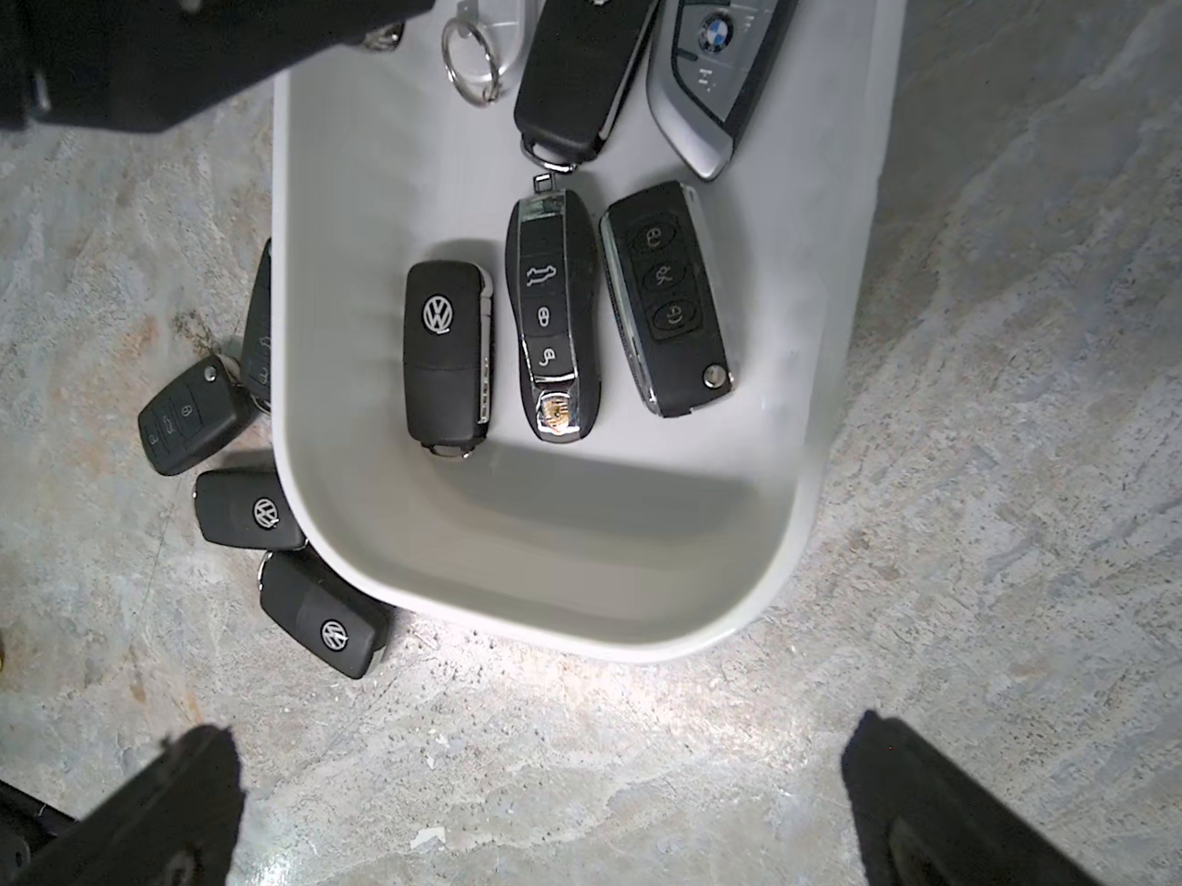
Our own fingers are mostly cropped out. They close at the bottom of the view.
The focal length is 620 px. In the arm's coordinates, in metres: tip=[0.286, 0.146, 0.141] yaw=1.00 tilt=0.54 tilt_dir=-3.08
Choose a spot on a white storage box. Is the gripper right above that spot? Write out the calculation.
White storage box: at (619, 544)
Where the gripper would land: (663, 627)
Gap right in the picture ≈ -0.017 m
Gap up in the picture ≈ 0.028 m
Picture right, in the arm's axes = (cos(yaw), sin(yaw)) = (cos(1.00), sin(1.00)) = (0.540, 0.841)
Picture up, in the arm's axes = (-sin(yaw), cos(yaw)) = (-0.841, 0.540)
Move = gap right × picture right + gap up × picture up = -0.017 × (0.540, 0.841) + 0.028 × (-0.841, 0.540) = (-0.033, 0.001) m
Target = tip + move = (0.286, 0.146) + (-0.033, 0.001) = (0.253, 0.147) m
Distance to move = √((-0.033)² + 0.001²) = 0.033 m
Lined up (within 0.02 m)? 0.033 ≥ 0.02, so no
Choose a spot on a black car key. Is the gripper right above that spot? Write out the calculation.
Black car key: at (649, 229)
Where the gripper would land: (663, 627)
Gap right in the picture ≈ -0.003 m
Gap up in the picture ≈ 0.127 m
Picture right, in the arm's axes = (cos(yaw), sin(yaw)) = (cos(1.00), sin(1.00)) = (0.540, 0.841)
Picture up, in the arm's axes = (-sin(yaw), cos(yaw)) = (-0.841, 0.540)
Move = gap right × picture right + gap up × picture up = -0.003 × (0.540, 0.841) + 0.127 × (-0.841, 0.540) = (-0.108, 0.066) m
Target = tip + move = (0.286, 0.146) + (-0.108, 0.066) = (0.178, 0.212) m
Distance to move = √((-0.108)² + 0.066²) = 0.127 m
Lined up (within 0.02 m)? 0.127 ≥ 0.02, so no
